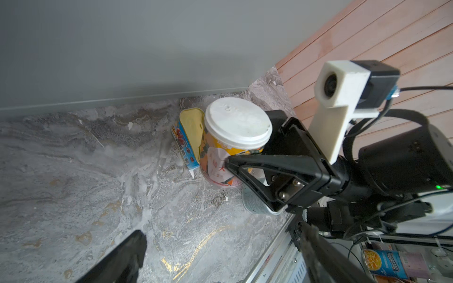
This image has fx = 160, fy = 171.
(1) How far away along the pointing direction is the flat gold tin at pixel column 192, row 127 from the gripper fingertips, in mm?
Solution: The flat gold tin at pixel column 192, row 127 lies ahead of the gripper tips, along the gripper axis, by 203mm.
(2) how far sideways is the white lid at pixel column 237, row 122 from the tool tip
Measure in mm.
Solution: To line the gripper up with the white lid at pixel column 237, row 122, it needs to move 16mm right.
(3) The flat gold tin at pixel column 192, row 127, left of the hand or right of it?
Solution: To bring the tool in line with the flat gold tin at pixel column 192, row 127, nudge it left.
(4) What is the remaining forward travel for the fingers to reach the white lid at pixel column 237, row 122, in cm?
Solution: For the fingertips to be even with the white lid at pixel column 237, row 122, the arm must advance 7.6cm.
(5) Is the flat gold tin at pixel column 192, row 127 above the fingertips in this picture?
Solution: Yes.
